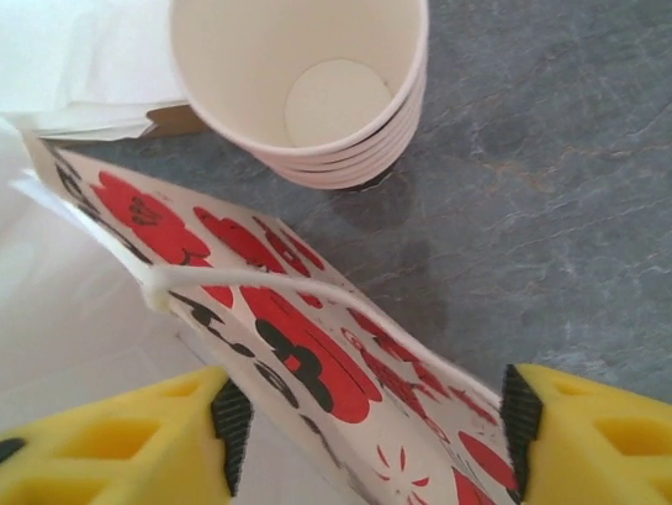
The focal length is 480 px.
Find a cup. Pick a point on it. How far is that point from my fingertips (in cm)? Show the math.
Where the fingertips would meet: pixel (375, 386), depth ≈ 9.3 cm
Cup: pixel (301, 10), depth ≈ 20.5 cm
Forward = object depth − fingertip depth = 20.5 − 9.3 = 11.2 cm
Right of the fingertips ≈ -3.1 cm
Down from the fingertips ≈ -11.8 cm
Total distance = √(forward² + right² + down²) = √(11.2² + (-3.1)² + (-11.8)²) = 16.6 cm
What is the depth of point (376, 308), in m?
0.333
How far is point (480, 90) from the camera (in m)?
0.346
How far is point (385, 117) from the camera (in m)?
0.152
